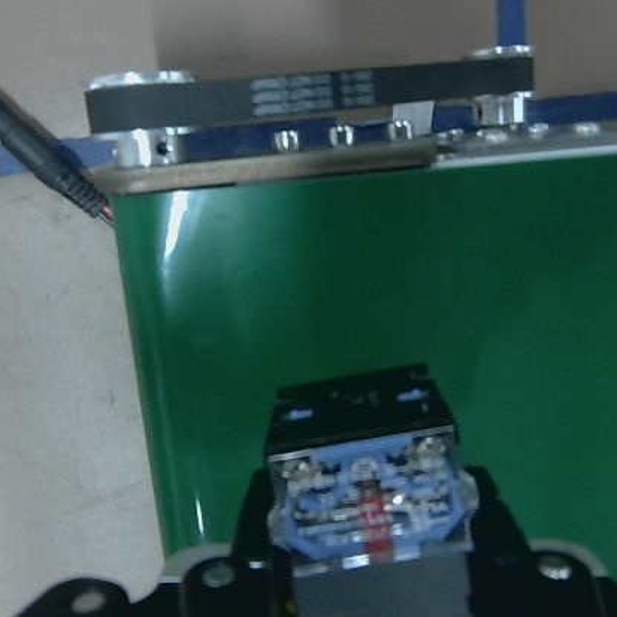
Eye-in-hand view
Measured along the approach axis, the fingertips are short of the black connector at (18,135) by 68mm.
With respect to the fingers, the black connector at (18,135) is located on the left.
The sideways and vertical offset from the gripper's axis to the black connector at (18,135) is 106mm left and 90mm up.
